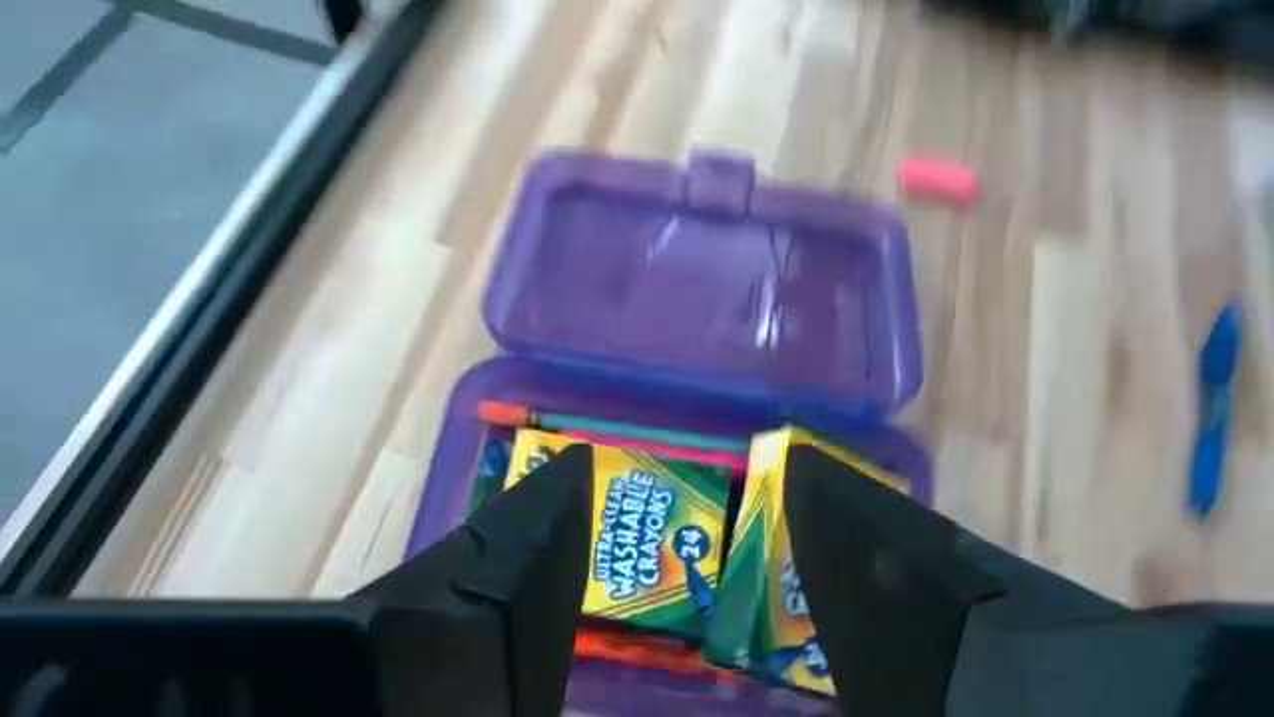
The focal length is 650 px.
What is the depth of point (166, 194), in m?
1.348
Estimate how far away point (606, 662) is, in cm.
27.8
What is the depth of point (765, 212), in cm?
38.0
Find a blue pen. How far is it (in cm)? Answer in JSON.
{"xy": [1219, 357], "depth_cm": 36.5}
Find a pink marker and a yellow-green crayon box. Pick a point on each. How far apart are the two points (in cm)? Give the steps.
Pink marker: at (936, 178), depth ≈ 40.5 cm
Yellow-green crayon box: at (661, 498), depth ≈ 28.2 cm
Difference in the image plane ≈ 25.0 cm
Depth difference = 40.5 − 28.2 = 12.3 cm
Straight-line distance = √(difference in the image plane² + depth difference²) = √(25.0² + 12.3²) = 27.9 cm
